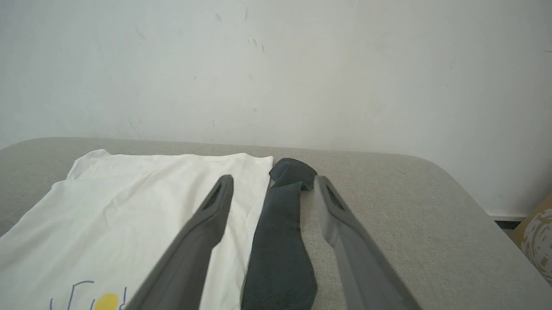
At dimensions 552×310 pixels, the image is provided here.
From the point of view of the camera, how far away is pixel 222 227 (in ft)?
0.290

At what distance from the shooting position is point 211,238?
3.19 inches

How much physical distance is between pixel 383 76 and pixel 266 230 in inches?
18.06

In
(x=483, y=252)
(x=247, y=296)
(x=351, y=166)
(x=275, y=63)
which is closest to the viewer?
(x=247, y=296)

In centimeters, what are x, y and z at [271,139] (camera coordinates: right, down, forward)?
(-0.8, -4.3, 63.2)

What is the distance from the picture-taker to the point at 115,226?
10.88 inches

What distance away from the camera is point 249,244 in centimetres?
25.9

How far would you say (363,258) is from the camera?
67 mm

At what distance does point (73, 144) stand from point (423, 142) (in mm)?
905

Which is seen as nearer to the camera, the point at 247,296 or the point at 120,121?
the point at 247,296

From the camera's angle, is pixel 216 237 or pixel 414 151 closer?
pixel 216 237

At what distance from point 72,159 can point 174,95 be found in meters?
0.274

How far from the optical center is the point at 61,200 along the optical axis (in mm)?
310

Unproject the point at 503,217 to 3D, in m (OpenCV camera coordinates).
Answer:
(0.781, 0.215, 0.680)

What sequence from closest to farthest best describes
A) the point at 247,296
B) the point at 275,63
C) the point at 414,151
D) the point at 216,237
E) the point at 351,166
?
the point at 216,237 < the point at 247,296 < the point at 351,166 < the point at 275,63 < the point at 414,151

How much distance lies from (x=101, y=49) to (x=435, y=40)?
2.640 ft

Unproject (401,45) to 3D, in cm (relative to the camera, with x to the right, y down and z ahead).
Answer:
(28.4, -24.1, 46.3)

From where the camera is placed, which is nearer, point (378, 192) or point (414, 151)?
point (378, 192)

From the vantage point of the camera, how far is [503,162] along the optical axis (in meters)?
0.592

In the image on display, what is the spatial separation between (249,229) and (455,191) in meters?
0.378

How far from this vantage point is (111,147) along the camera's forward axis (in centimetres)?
48.2

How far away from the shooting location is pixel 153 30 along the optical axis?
0.497 m

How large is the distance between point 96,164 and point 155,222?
22.2 centimetres
